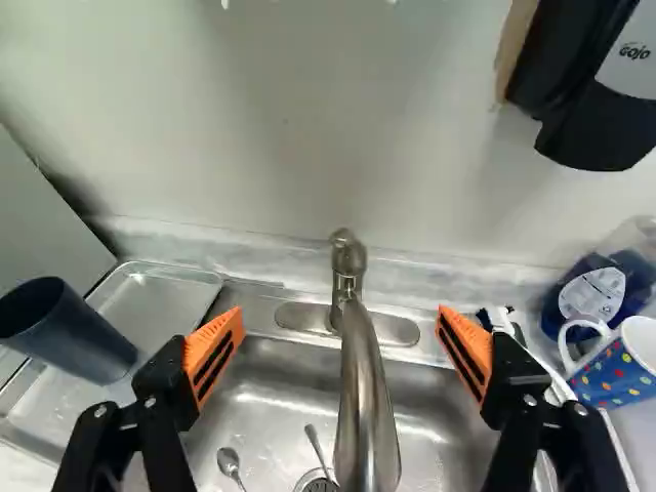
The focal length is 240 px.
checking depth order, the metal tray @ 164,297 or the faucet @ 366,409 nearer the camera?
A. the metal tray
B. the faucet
B
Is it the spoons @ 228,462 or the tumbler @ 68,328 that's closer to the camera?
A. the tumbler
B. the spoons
A
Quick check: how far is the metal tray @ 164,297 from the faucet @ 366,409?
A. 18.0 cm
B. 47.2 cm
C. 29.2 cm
B
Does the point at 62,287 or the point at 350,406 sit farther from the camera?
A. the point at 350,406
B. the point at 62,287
B
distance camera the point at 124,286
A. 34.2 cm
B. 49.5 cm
B
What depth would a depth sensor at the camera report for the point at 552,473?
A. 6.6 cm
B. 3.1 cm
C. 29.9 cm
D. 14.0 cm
C
